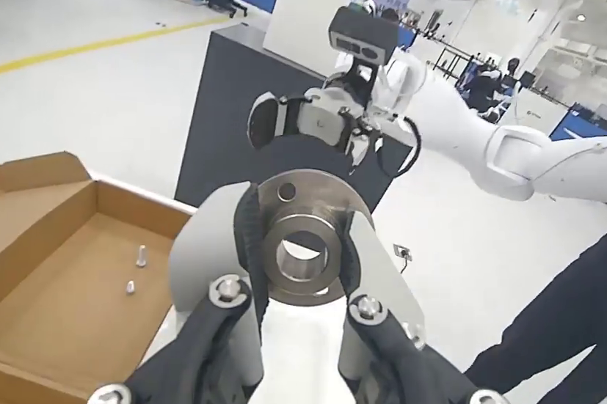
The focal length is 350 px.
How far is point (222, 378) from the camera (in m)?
0.08
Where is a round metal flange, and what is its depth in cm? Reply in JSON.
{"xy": [305, 207], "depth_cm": 13.0}
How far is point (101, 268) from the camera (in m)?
0.53
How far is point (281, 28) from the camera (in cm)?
108.5
